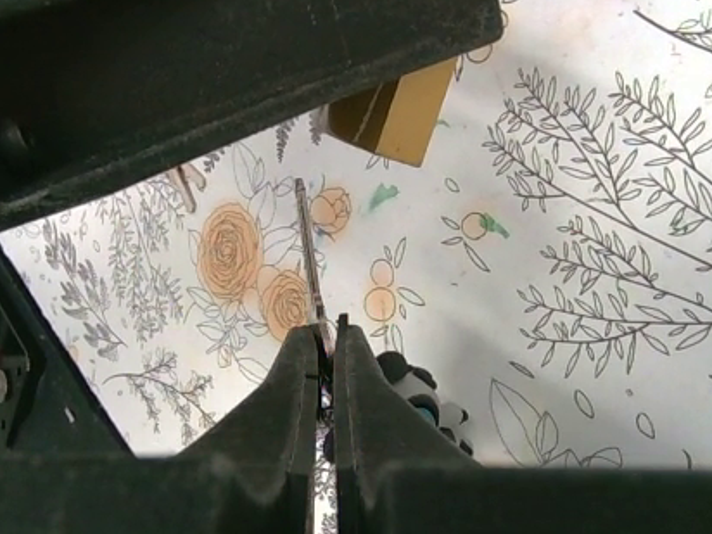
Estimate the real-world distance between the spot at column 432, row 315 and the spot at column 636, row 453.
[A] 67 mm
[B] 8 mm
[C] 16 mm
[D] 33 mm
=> A
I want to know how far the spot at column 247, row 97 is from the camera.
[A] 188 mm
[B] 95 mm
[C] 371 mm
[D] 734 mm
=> B
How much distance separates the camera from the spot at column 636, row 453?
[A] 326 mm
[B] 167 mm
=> B
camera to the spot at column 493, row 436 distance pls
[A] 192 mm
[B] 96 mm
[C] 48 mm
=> A
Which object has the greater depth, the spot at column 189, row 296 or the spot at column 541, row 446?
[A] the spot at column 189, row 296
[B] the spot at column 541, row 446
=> A
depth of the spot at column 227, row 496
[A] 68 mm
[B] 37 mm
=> B
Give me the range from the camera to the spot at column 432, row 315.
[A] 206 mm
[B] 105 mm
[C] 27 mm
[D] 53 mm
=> A
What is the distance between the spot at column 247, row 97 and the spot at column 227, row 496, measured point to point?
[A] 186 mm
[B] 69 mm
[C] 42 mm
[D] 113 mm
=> B
